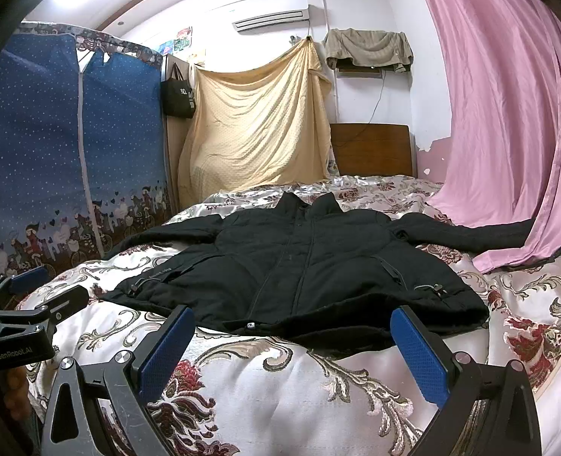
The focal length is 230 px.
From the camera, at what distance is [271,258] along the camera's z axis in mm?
460

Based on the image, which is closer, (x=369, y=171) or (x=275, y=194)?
(x=275, y=194)

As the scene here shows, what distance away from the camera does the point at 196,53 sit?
1.942 m

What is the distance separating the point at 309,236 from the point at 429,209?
495mm

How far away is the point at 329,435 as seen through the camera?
3.54 inches

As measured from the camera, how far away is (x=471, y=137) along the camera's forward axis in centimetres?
67.5

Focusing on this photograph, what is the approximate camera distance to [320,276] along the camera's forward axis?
334mm

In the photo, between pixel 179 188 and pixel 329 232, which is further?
pixel 179 188

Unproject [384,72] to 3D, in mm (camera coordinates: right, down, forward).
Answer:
(928, -1453, 1625)

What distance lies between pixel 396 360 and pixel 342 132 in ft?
6.491

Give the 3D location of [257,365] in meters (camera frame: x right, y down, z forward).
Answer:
(-0.017, 0.097, 0.144)

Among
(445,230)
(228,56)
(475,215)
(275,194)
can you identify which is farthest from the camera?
(228,56)

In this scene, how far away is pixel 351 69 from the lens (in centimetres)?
166.6

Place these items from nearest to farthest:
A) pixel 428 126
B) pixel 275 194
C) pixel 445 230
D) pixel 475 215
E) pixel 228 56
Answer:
pixel 445 230 < pixel 475 215 < pixel 275 194 < pixel 428 126 < pixel 228 56

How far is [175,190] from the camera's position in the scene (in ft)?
5.402

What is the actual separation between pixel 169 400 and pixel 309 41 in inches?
96.03

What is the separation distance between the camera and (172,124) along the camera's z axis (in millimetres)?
1542

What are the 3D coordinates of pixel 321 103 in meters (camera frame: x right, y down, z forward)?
(0.335, -1.076, 1.770)

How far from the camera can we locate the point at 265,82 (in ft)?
5.780

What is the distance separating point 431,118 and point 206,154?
1708 mm

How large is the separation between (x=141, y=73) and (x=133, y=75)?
9.8cm

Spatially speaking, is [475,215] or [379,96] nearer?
[475,215]

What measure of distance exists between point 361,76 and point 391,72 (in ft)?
0.957
